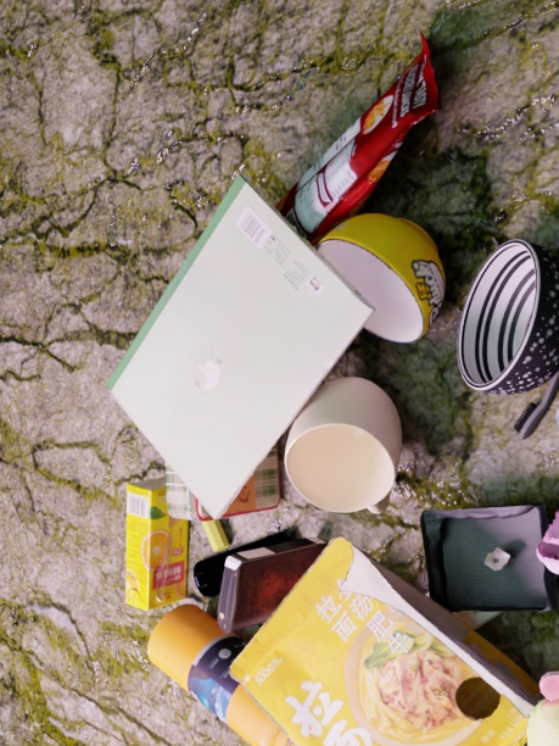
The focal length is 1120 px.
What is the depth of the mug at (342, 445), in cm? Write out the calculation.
Opposite edges: (344, 377), (344, 513)
Real size parallel to the image plane ≈ 12.1 cm
Apparent size = 513 - 377 = 136 px
Depth = focal length × real size / apparent size = 1120 × 12.1 / 136 = 99.6 cm
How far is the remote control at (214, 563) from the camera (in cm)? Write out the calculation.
Opposite edges: (200, 594), (291, 528)
Real size parallel to the image plane ≈ 11.5 cm
Apparent size = √((291 - 200)² + (594 - 528)²) = 112 px
Depth = focal length × real size / apparent size = 1120 × 11.5 / 112 = 115.0 cm
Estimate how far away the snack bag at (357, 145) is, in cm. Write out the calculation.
Opposite edges: (434, 69), (297, 227)
Real size parallel to the image plane ≈ 18.0 cm
Apparent size = √((434 - 297)² + (227 - 69)²) = 209 px
Depth = focal length × real size / apparent size = 1120 × 18.0 / 209 = 96.5 cm
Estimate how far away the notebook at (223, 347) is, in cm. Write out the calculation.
Opposite edges: (306, 243), (154, 449)
Real size parallel to the image plane ≈ 22.7 cm
Apparent size = √((306 - 154)² + (449 - 243)²) = 256 px
Depth = focal length × real size / apparent size = 1120 × 22.7 / 256 = 99.3 cm
